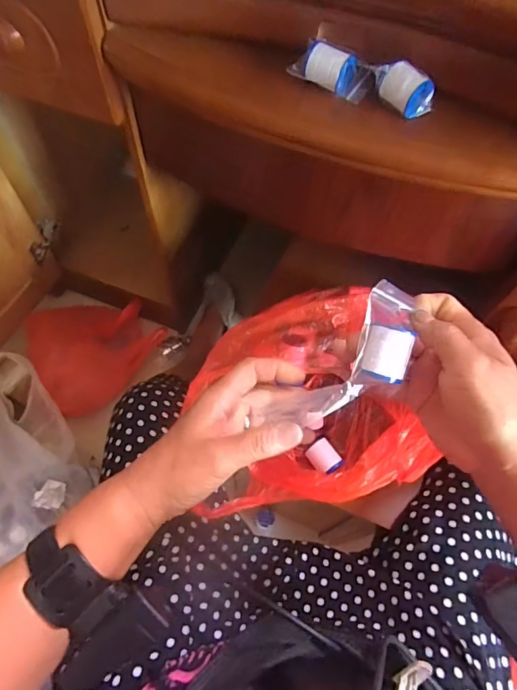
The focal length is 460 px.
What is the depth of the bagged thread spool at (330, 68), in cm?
39.9
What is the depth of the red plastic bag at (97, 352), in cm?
97.8
